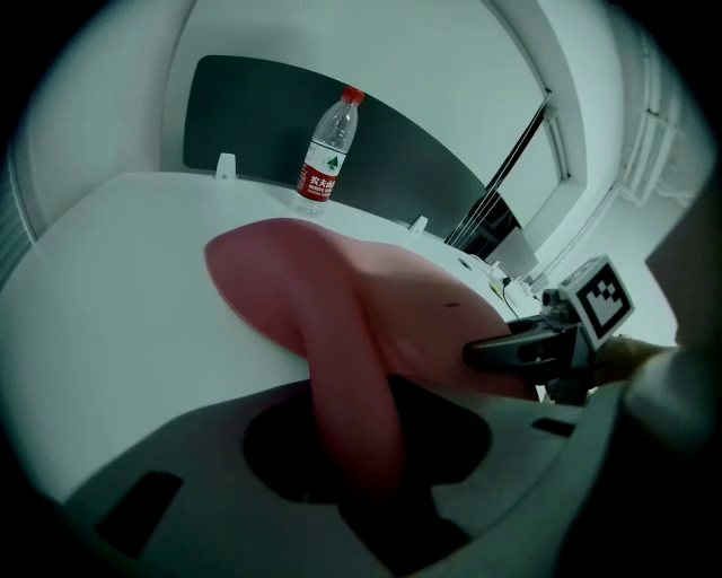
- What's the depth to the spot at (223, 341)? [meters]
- About 0.114 m.
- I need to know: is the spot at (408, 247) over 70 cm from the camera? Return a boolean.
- False
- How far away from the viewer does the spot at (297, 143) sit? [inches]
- I'd say 10.5 in.
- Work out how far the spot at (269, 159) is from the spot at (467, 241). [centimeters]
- Around 133.9 cm, point to point.
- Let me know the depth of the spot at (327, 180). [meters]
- Close to 0.246 m.
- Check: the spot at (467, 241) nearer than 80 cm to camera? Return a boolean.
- False
